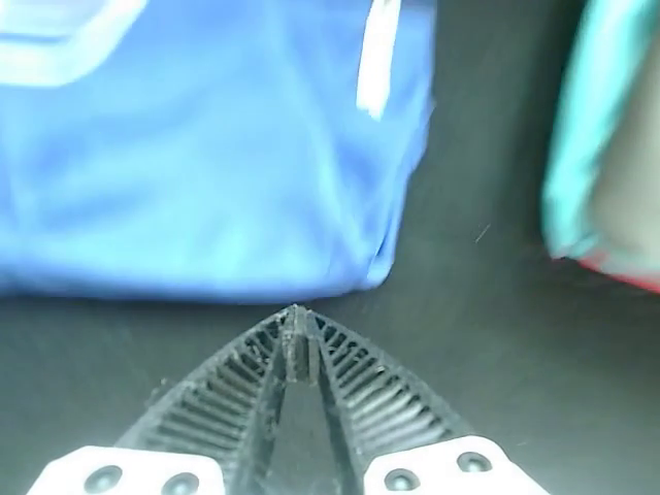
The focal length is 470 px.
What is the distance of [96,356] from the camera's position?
18.3cm

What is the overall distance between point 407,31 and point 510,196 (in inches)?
3.41

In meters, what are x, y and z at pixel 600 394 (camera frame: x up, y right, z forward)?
(-0.065, 0.117, 0.200)

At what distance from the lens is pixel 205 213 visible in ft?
0.595

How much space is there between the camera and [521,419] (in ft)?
0.642

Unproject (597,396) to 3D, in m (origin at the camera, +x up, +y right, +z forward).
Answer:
(-0.066, 0.115, 0.200)

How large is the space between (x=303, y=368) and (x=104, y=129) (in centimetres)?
13.0

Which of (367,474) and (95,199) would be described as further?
(95,199)

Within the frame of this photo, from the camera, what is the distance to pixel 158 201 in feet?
0.594

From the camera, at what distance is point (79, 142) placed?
18.4cm

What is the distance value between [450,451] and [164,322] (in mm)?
139

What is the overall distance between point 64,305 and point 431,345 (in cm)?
14.8

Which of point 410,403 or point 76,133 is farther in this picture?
point 76,133

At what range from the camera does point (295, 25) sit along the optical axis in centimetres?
20.3

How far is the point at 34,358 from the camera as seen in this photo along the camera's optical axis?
182 mm

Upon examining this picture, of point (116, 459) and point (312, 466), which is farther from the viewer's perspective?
point (312, 466)

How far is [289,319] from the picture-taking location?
4.86 inches

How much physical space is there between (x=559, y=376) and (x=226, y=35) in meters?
0.202

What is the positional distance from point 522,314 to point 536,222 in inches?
1.63

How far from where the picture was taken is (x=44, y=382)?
181 millimetres

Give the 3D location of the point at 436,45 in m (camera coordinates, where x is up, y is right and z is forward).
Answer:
(0.090, 0.051, 0.217)
